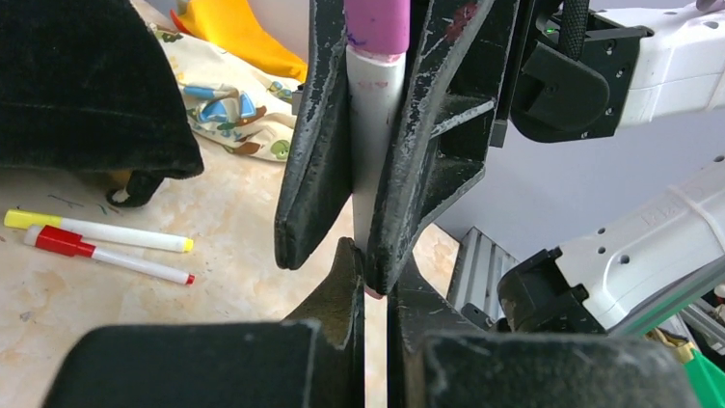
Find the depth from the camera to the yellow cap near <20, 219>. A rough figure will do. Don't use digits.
eleven inches
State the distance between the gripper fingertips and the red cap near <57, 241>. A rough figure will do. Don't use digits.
ten inches
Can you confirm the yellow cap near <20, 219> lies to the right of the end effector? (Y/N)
N
